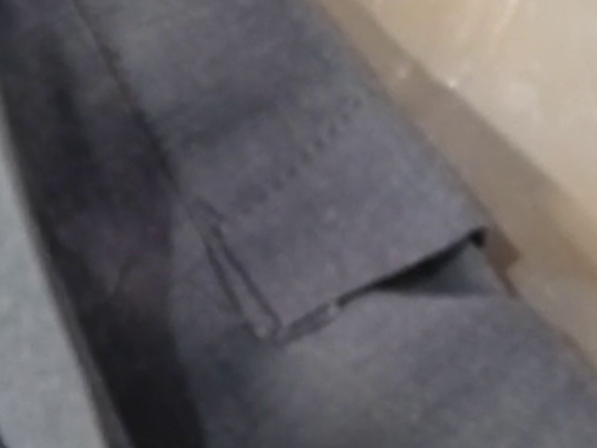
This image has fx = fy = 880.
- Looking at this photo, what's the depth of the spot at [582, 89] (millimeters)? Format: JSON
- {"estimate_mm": 118}
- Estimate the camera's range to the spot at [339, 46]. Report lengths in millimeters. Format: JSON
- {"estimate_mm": 129}
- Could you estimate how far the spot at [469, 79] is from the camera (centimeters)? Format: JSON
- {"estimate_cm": 12.6}
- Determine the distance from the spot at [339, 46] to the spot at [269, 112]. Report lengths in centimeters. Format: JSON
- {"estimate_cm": 1.4}
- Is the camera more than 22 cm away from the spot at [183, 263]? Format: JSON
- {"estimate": false}
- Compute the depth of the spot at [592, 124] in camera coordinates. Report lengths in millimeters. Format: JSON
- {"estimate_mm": 117}
